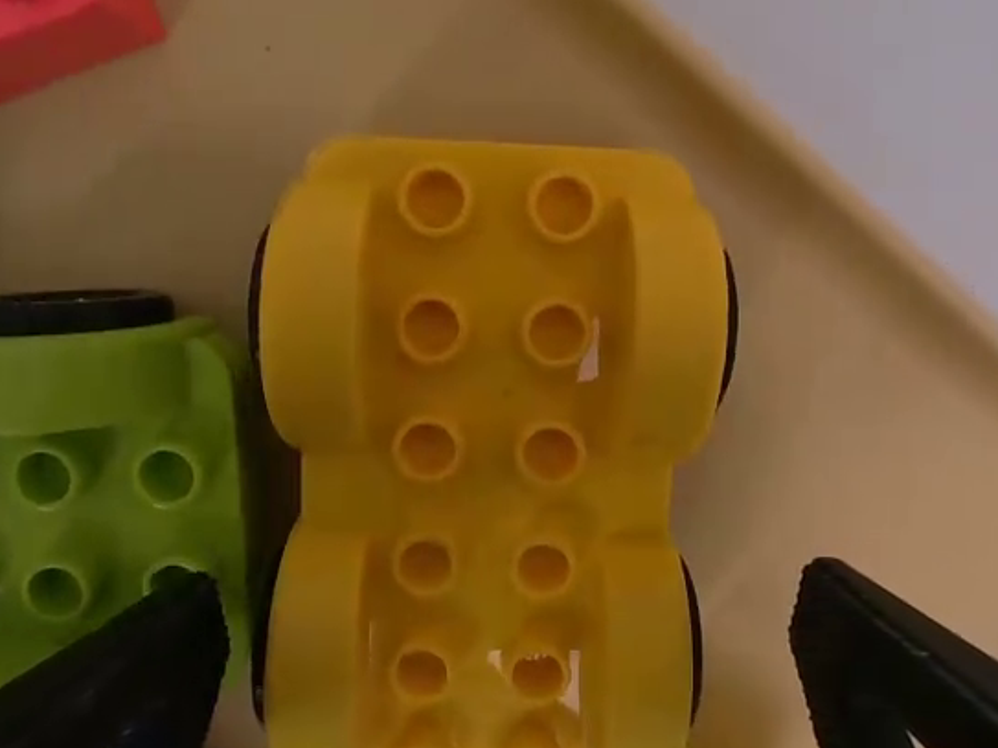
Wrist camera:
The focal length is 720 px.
The up/down move of the end effector in its own frame that lines it up with the green wheeled block at x=107, y=532 is 0.3in up.
My fingers reach the tan tray at x=822, y=396 once I move 2.1in to the right, 0.4in up and 1.4in forward.
With respect to the gripper tips, the lateral displacement of the green wheeled block at x=107, y=532 is 2.1in to the left.
